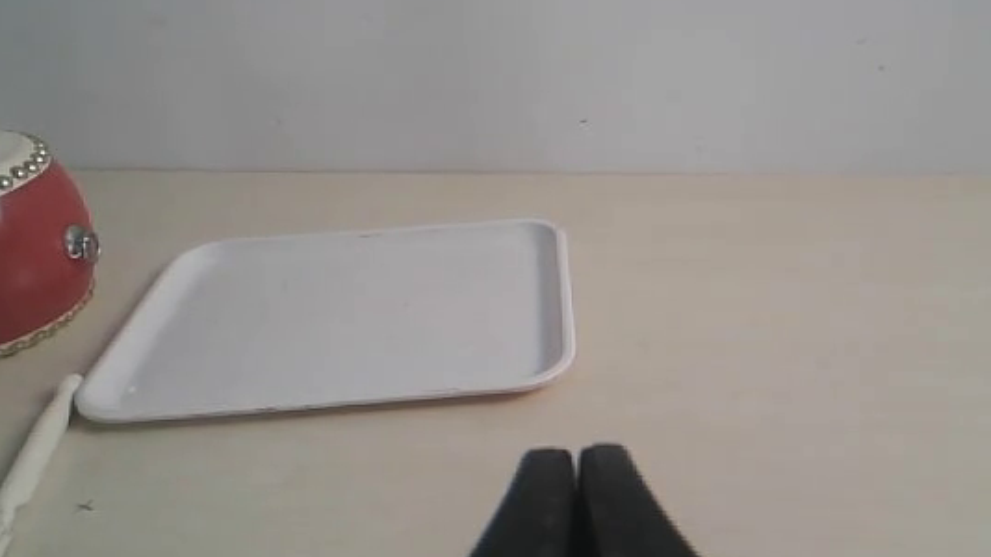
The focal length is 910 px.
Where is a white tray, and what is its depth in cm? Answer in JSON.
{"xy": [288, 323], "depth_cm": 54.9}
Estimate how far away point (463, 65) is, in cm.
69.8
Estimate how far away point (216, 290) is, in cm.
59.0
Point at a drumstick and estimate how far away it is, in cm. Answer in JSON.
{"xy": [19, 474], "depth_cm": 44.5}
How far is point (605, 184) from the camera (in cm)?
70.6
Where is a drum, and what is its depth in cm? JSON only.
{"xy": [32, 240], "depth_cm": 52.5}
